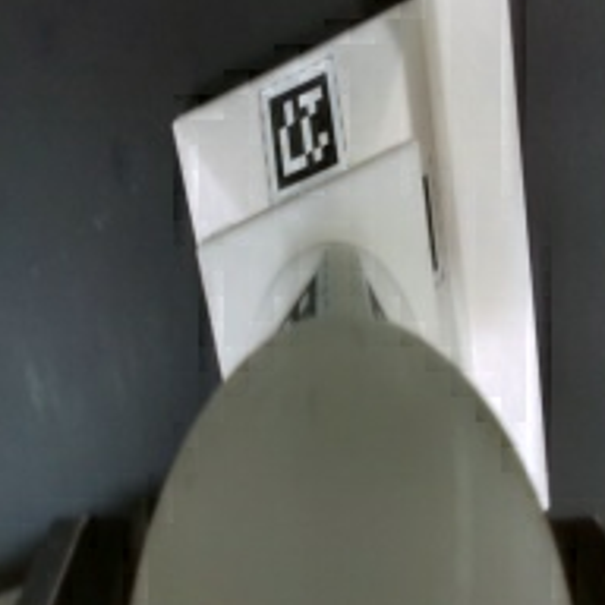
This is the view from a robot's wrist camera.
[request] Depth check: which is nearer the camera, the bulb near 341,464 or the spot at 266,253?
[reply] The bulb near 341,464
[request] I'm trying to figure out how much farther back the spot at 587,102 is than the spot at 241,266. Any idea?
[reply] 55 millimetres
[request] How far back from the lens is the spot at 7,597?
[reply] 215 millimetres
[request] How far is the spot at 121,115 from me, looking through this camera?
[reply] 181 millimetres
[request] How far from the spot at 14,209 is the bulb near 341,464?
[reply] 171 millimetres
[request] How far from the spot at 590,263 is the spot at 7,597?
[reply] 250 millimetres
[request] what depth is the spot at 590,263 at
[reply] 191 millimetres
